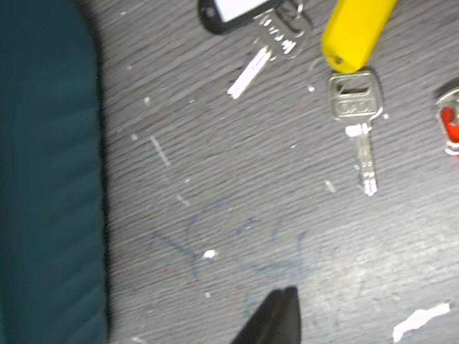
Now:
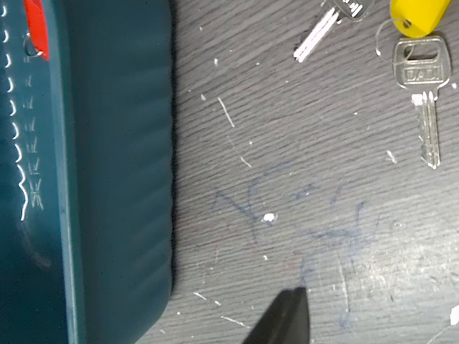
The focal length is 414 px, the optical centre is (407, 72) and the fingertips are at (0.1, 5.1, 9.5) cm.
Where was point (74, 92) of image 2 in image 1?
out of view
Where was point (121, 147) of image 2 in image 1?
[44, 194]
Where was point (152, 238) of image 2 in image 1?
[84, 285]
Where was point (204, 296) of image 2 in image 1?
[144, 340]
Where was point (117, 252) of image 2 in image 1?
[45, 302]
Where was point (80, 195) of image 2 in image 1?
out of view
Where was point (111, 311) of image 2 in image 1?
out of view
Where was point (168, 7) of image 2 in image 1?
[92, 46]
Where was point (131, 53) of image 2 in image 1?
[51, 94]
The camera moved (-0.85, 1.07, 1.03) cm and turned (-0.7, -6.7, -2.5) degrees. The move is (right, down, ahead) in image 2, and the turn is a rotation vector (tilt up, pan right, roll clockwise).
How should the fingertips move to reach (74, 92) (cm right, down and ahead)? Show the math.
Match in image 1: out of view, so can't triangulate
Estimated depth ~ 16.3 cm
Right of the camera = (x - centre x) * depth / focal length = (74 - 407) * 16.3 / 414 = -13.1 cm
Down from the camera = (y - centre y) * depth / focal length = (92 - 72) * 16.3 / 414 = 0.8 cm
From the fingertips = (right, down, depth) - fingertips = (-13.1, 0.8, 16.3) - (0.1, 5.1, 9.5) = (-13.2, -4.3, 6.8) cm
If I closed now, would that point be between the fingertips? no
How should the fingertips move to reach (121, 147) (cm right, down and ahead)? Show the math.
Match in image 1: (44, 194)
Lens distortion: small, but non-square pixels can throw off triangulation
Estimated depth ~ 19.1 cm
Right of the camera ~ -13.2 cm
Down from the camera ~ 3.3 cm
From the fingertips = (right, down, depth) - fingertips = (-13.2, 3.3, 19.1) - (0.1, 5.1, 9.5) = (-13.3, -1.8, 9.6) cm
If I closed now, would that point be between the fingertips? no
